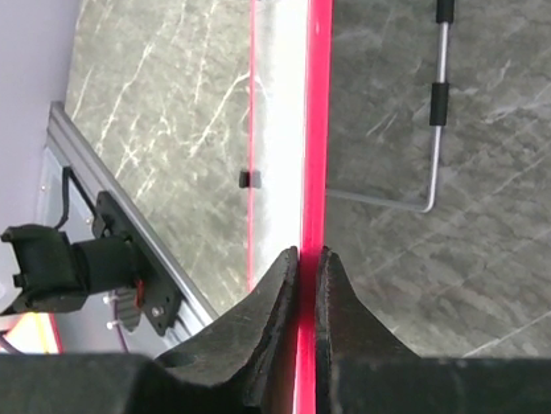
What's the camera depth reading for pixel <370, 181>? Answer in a sentence. In camera coordinates, pixel <370, 181> has a depth of 14.1 in.
What's the camera depth reading for pixel <349, 241>? Answer in a sentence. In camera coordinates, pixel <349, 241> has a depth of 15.0 in.
What's the camera depth reading for pixel <263, 336>? Answer in a sentence. In camera coordinates, pixel <263, 336> has a depth of 3.4 in.
What's the camera depth reading for pixel <98, 146>? Answer in a sentence. In camera coordinates, pixel <98, 146> has a depth of 27.0 in.
